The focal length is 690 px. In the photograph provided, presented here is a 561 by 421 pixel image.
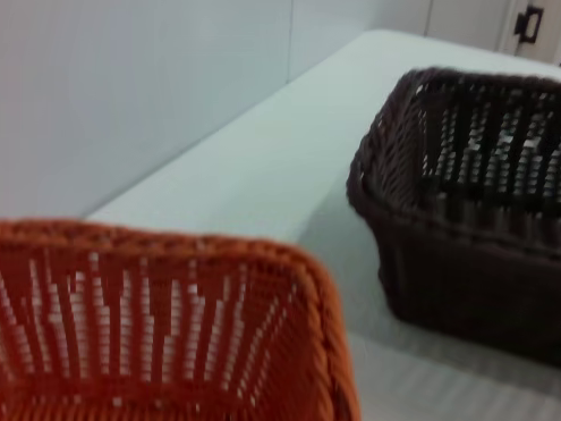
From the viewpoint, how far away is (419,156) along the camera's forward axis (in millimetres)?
472

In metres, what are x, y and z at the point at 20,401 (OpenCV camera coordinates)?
(-0.126, 0.093, 0.335)

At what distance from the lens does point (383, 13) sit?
0.861 meters

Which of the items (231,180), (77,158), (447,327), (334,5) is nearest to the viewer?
(447,327)

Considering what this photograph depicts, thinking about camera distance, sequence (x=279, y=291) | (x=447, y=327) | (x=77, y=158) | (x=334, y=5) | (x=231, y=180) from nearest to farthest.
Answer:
(x=279, y=291) → (x=447, y=327) → (x=77, y=158) → (x=231, y=180) → (x=334, y=5)

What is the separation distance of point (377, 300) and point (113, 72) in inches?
9.02

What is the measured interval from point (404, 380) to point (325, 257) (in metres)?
0.108

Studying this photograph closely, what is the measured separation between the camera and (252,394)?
0.330 meters

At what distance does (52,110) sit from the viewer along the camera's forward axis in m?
0.422

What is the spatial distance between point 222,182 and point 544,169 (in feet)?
0.742

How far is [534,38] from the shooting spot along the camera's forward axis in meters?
2.488

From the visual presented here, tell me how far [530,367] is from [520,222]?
0.387 feet

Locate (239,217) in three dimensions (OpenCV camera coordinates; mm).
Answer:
(-29, 5, 489)

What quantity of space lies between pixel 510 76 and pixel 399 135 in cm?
10.6

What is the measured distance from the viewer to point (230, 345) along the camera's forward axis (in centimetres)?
32.4

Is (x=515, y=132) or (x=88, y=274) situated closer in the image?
(x=88, y=274)

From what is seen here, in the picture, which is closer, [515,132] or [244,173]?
[515,132]

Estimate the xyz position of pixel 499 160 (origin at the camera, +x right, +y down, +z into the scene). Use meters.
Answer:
(0.148, -0.034, 0.479)

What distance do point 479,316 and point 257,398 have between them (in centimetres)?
12.8

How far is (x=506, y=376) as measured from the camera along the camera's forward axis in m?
0.383

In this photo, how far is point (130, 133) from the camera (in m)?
0.496

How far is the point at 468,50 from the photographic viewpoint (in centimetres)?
78.2

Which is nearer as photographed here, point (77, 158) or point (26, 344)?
point (26, 344)
